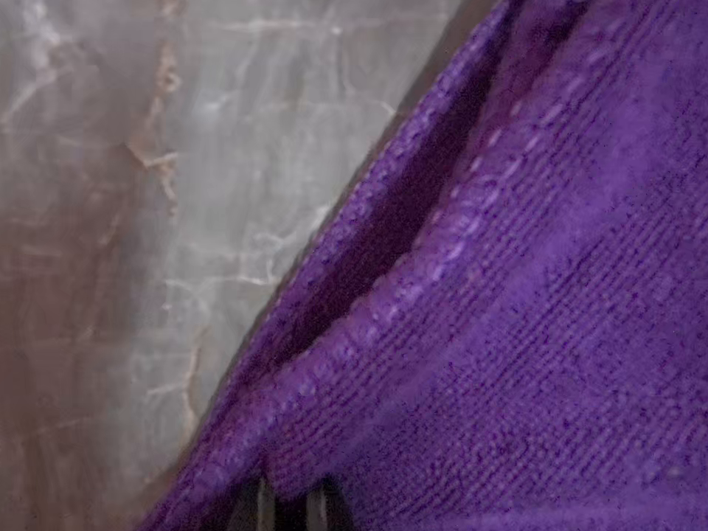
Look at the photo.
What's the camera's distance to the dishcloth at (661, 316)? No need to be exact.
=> The depth is 91 millimetres.
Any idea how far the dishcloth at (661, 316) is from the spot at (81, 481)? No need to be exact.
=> I get 114 millimetres.
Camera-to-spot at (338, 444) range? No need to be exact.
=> Close to 91 millimetres.
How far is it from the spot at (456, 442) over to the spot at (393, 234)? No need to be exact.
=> approx 38 millimetres
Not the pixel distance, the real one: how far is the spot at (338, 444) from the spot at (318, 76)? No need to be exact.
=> 63 millimetres
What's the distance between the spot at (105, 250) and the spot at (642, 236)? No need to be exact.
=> About 98 millimetres.
